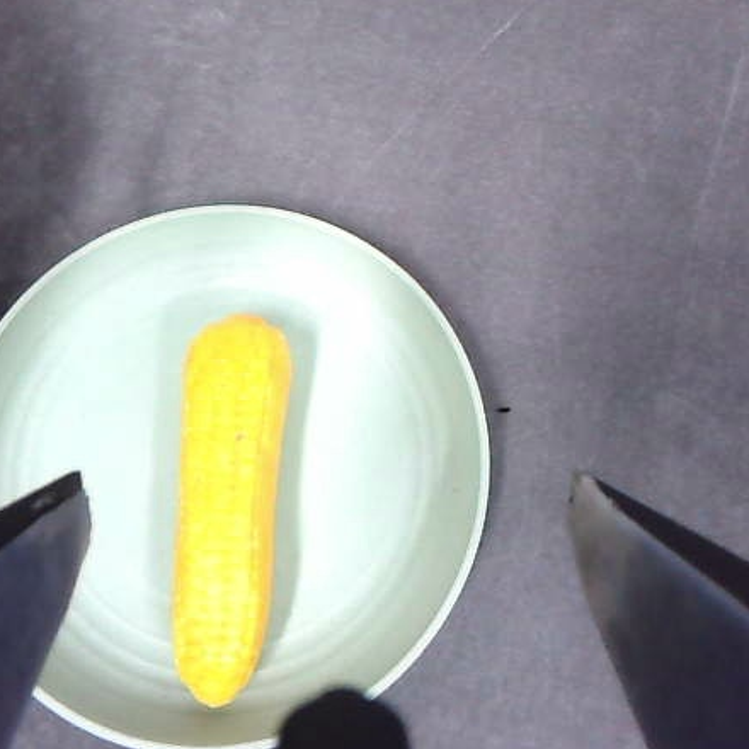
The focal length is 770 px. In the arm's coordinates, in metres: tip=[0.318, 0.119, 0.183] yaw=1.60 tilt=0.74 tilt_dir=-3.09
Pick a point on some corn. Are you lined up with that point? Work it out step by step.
Corn: pixel (239, 358)
Where the gripper would land if lowered straight down: (333, 571)
Offset right in the image ≈ -0.034 m
Offset up in the image ≈ 0.070 m
Image right, in the arm's axes = (cos(yaw), sin(yaw)) = (cos(1.60), sin(1.60)) = (-0.029, 1.000)
Image up, in the arm's axes = (-sin(yaw), cos(yaw)) = (-1.000, -0.029)
Move = offset right × image right + offset up × image up = -0.034 × (-0.029, 1.000) + 0.070 × (-1.000, -0.029) = (-0.069, -0.036) m
New position = tip + move = (0.318, 0.119) + (-0.069, -0.036) = (0.249, 0.083) m
Length of the move = √((-0.069)² + (-0.036)²) = 0.078 m
Lined up (within 0.02 m)? 0.078 ≥ 0.02, so no
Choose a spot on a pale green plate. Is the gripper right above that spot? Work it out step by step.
Pale green plate: pixel (72, 388)
Where the gripper would land if lowered straight down: (333, 571)
Offset right in the image ≈ -0.106 m
Offset up in the image ≈ 0.069 m
Image right, in the arm's axes = (cos(yaw), sin(yaw)) = (cos(1.60), sin(1.60)) = (-0.029, 1.000)
Image up, in the arm's axes = (-sin(yaw), cos(yaw)) = (-1.000, -0.029)
Move = offset right × image right + offset up × image up = -0.106 × (-0.029, 1.000) + 0.069 × (-1.000, -0.029) = (-0.066, -0.108) m
New position = tip + move = (0.318, 0.119) + (-0.066, -0.108) = (0.252, 0.011) m
Length of the move = √((-0.066)² + (-0.108)²) = 0.127 m
Lined up (within 0.02 m)? 0.127 ≥ 0.02, so no
